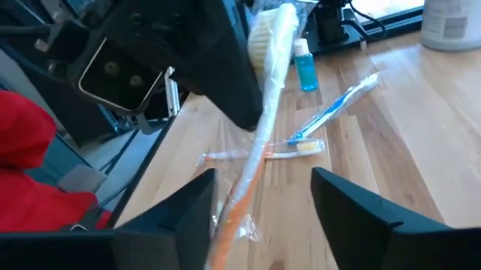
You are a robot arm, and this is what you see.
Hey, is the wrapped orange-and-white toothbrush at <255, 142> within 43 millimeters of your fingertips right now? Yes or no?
yes
